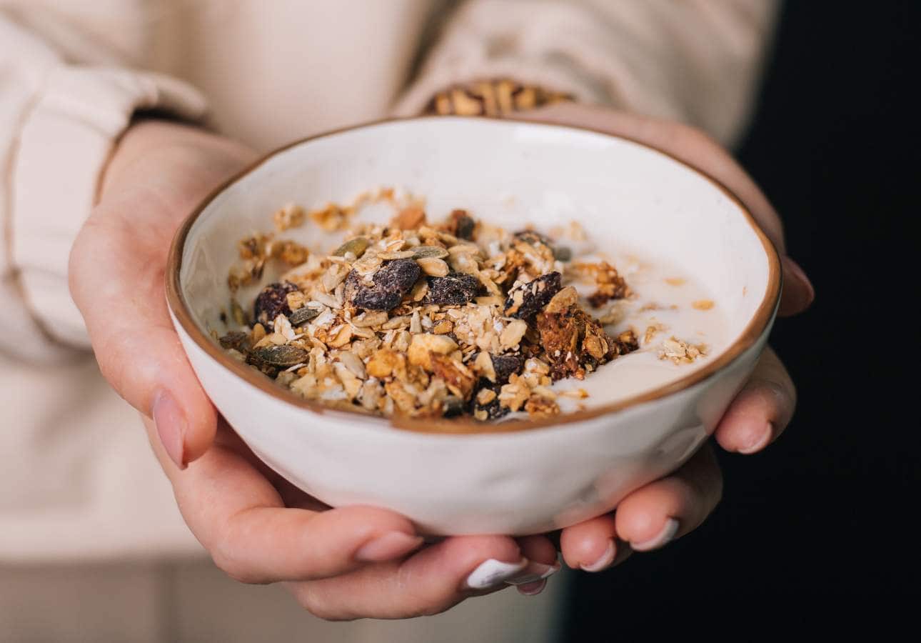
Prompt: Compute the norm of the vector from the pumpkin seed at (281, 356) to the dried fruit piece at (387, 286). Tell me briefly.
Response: Roughly 3.2 centimeters.

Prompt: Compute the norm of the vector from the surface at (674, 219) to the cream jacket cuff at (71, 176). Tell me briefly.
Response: Roughly 18.7 centimeters.

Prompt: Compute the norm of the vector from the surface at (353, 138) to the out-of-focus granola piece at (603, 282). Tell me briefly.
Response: Roughly 9.3 centimeters.

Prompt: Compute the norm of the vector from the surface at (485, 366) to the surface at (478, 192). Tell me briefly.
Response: Roughly 10.7 centimeters.

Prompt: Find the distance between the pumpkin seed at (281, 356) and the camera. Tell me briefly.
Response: Roughly 33.1 centimeters.

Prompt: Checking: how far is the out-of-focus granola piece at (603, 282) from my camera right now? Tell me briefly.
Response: Around 36.8 centimeters.

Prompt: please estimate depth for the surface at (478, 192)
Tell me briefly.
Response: That's 41.7 centimeters.

